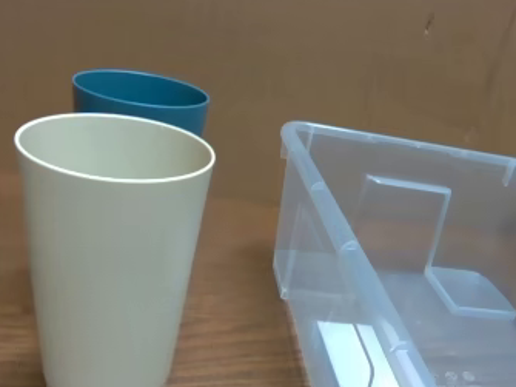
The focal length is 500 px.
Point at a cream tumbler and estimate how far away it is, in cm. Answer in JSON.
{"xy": [123, 296], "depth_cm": 22.9}
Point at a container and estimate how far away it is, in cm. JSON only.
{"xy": [455, 339], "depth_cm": 44.0}
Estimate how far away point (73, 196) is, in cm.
19.9
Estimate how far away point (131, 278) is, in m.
0.23
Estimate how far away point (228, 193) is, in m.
0.62
